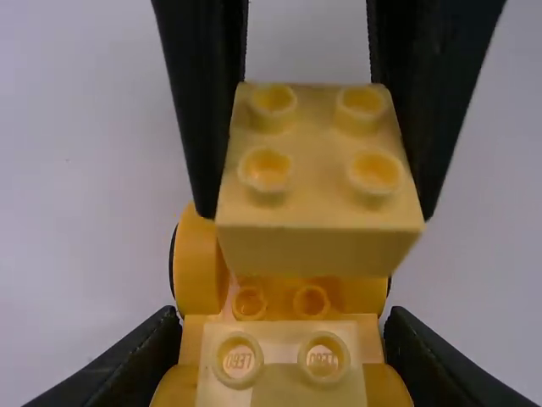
What is the distance that the fingertips are from the pale yellow brick at x=284, y=376? -> 1.2 inches.
